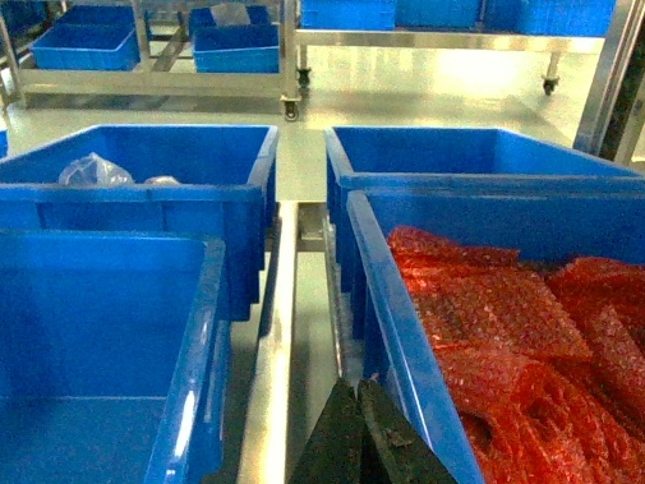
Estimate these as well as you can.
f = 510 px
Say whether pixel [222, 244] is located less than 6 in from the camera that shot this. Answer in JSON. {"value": false}
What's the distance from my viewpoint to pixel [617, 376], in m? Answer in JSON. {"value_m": 0.385}
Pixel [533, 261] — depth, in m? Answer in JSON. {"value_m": 0.569}
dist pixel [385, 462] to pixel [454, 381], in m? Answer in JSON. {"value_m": 0.314}
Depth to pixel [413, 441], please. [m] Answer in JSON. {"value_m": 0.078}
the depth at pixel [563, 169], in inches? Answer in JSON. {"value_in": 30.1}
